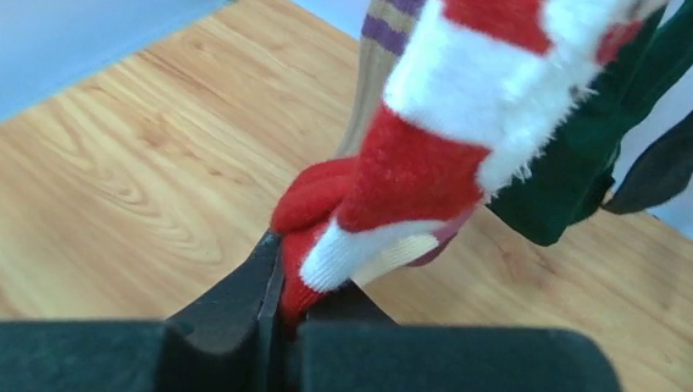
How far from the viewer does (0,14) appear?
446mm

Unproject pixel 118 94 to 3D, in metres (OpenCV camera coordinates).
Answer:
(-0.224, -0.100, 0.499)

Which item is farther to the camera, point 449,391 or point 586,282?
point 586,282

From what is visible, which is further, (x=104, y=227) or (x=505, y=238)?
(x=505, y=238)

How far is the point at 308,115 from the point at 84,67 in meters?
0.253

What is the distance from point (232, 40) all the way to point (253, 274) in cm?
52.8

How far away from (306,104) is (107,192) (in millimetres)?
215

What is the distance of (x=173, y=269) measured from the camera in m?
0.402

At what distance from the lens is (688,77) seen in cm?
47.1

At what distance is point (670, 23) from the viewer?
250 millimetres

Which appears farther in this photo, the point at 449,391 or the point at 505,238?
the point at 505,238

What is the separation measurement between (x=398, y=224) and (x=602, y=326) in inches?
16.94

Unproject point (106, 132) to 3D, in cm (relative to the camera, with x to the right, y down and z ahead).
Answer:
(-22.1, -5.8, 46.8)

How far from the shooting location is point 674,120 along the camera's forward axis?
49.7cm

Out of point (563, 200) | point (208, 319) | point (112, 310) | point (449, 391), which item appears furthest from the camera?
point (112, 310)

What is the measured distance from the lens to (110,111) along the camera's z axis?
1.587 ft

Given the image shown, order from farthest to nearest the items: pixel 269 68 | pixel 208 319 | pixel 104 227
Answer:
pixel 269 68 → pixel 104 227 → pixel 208 319

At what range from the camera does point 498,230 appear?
49.1cm

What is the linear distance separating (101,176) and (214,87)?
0.151m

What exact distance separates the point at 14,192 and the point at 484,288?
15.62 inches

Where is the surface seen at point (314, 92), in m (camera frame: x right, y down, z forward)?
(-0.035, -0.111, 0.554)

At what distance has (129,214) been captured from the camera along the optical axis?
42.2cm

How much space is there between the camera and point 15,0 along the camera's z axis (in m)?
0.450
